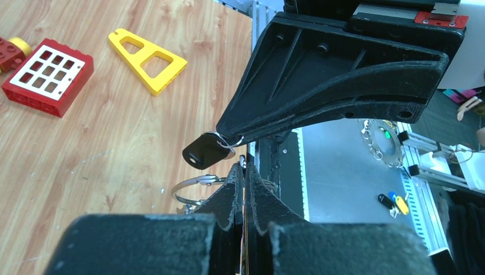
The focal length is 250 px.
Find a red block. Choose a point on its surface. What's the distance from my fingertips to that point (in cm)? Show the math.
Where the fingertips would meet: pixel (244, 168), depth ~ 14.9 cm
Red block: pixel (48, 75), depth ~ 33.3 cm
Ahead = object depth - fingertip depth = 33.3 - 14.9 = 18.4 cm
Right of the fingertips ~ -26.9 cm
Down from the fingertips ~ -10.4 cm
Total distance = sqrt(ahead**2 + right**2 + down**2) = sqrt(18.4**2 + (-26.9)**2 + (-10.4)**2) = 34.2 cm
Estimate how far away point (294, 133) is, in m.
0.541
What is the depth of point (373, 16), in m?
0.123
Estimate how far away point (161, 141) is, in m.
0.401
